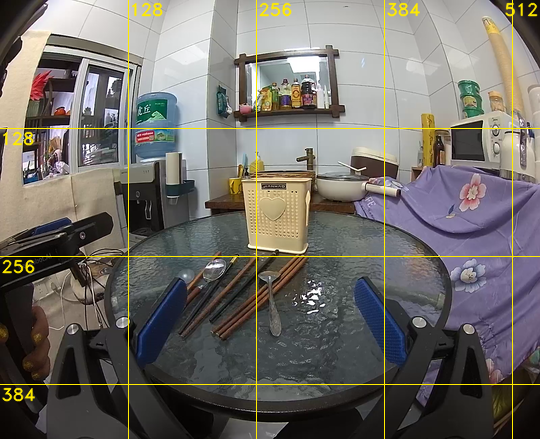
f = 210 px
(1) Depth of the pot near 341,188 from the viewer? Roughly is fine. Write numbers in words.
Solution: Thirty-seven inches.
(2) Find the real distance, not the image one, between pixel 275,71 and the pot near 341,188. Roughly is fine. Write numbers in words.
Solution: Forty-one inches.
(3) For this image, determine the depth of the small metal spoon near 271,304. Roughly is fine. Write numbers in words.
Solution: Eleven inches.
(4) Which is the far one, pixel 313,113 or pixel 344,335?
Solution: Pixel 313,113.
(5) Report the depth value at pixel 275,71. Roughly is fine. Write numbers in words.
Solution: Forty-nine inches.
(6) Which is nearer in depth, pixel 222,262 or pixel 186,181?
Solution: Pixel 222,262.
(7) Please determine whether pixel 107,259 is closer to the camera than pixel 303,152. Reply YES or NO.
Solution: YES.
